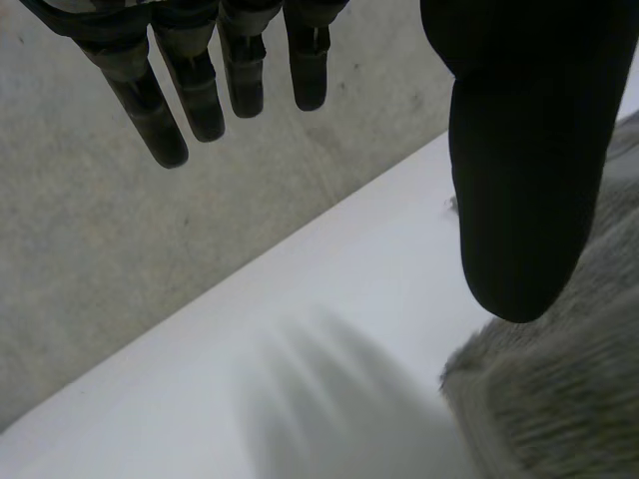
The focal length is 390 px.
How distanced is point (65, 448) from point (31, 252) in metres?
0.24

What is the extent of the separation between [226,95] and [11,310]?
38.9cm

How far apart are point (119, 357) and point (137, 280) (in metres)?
0.10

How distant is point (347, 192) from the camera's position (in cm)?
63.1

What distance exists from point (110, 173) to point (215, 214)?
142 millimetres

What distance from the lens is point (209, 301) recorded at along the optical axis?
528 millimetres

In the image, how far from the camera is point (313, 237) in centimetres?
55.2

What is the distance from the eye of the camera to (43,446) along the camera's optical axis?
0.40 meters

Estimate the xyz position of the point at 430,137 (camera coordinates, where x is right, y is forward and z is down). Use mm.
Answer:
(190, 674, -182)

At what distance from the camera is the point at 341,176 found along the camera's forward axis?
2.047ft

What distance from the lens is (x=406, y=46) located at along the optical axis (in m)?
0.63

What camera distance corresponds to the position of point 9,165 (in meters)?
0.46

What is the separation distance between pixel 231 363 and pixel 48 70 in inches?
16.11

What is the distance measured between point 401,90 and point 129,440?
23.64 inches

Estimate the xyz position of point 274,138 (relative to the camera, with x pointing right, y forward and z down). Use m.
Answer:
(-0.068, 0.575, -0.154)

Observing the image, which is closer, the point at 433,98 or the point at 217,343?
the point at 217,343

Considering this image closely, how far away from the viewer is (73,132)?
47.9 cm

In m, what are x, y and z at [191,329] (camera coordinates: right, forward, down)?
(-0.158, 0.477, 0.106)

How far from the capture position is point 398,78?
0.64 m

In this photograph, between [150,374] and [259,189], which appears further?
[259,189]

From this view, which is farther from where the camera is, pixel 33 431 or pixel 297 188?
pixel 297 188
